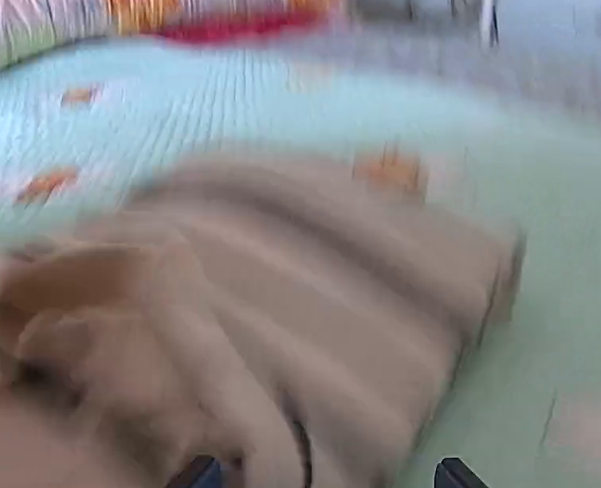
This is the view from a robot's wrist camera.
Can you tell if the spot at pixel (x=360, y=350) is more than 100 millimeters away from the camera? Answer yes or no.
Yes
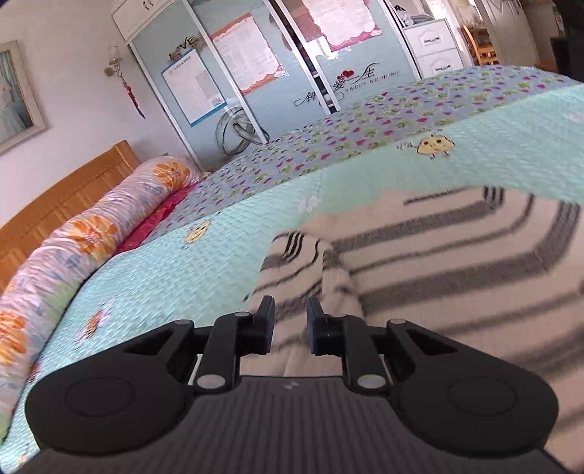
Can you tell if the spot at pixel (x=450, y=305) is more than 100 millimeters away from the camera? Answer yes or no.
Yes
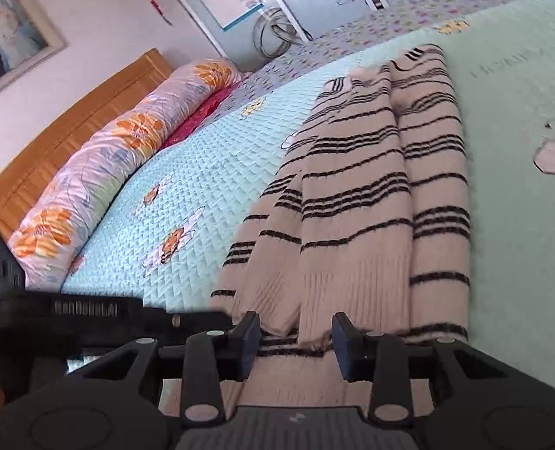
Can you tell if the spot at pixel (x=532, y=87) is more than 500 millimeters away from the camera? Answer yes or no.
No
